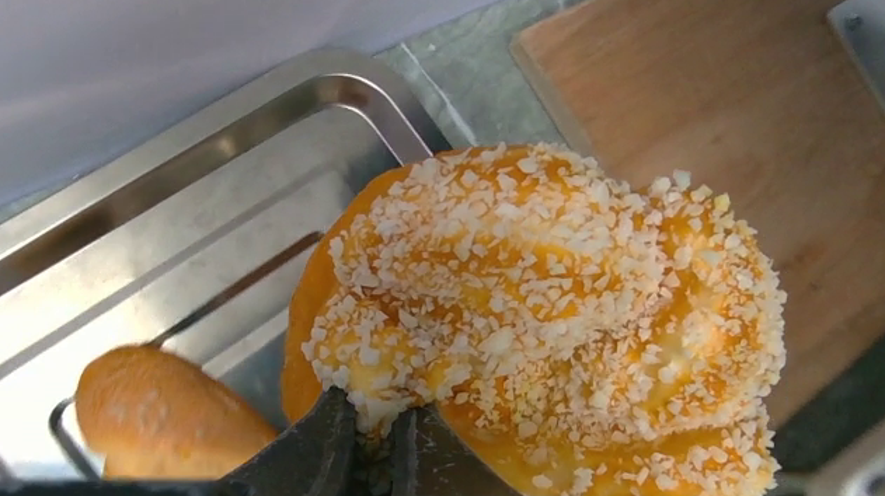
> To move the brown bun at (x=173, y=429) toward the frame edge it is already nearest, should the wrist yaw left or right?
right
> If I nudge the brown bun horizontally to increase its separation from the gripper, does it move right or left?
left
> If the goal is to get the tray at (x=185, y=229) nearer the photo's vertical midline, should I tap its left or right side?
left
